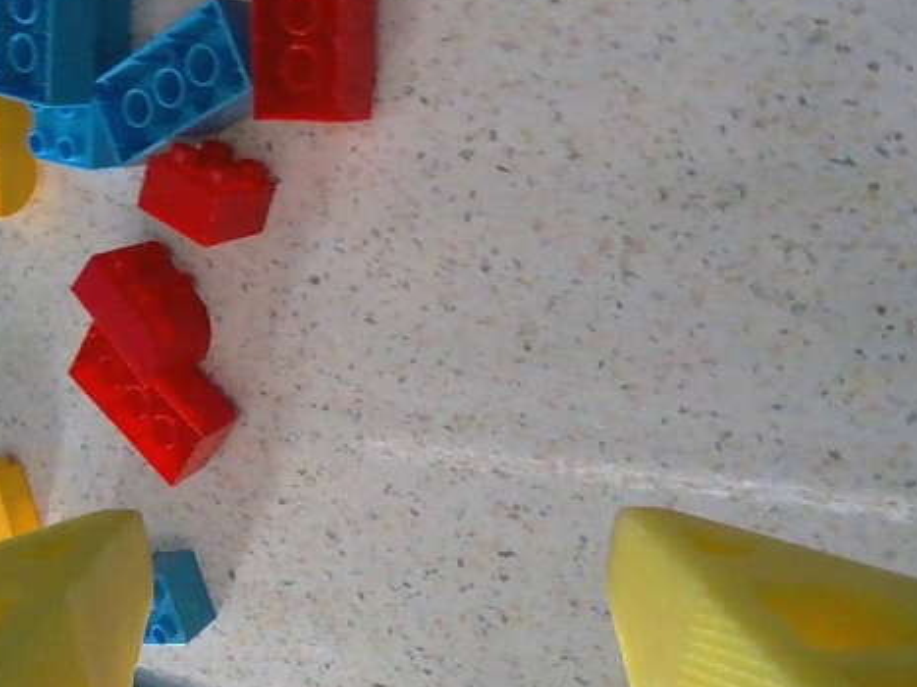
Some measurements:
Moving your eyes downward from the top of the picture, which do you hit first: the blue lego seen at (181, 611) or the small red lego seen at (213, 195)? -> the small red lego
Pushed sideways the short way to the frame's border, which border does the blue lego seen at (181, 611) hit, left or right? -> left
